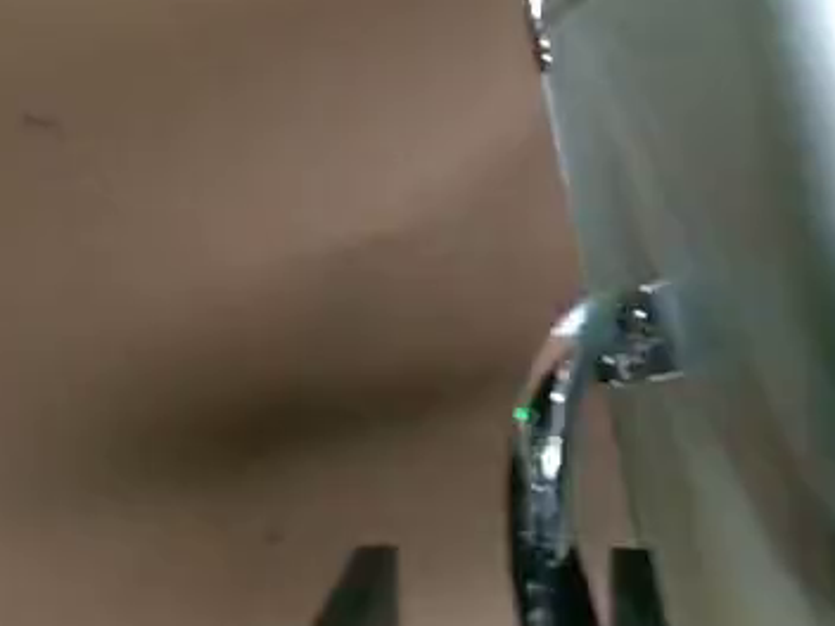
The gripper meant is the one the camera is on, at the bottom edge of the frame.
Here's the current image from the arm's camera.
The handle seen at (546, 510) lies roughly 2.0 cm from the fingertips.
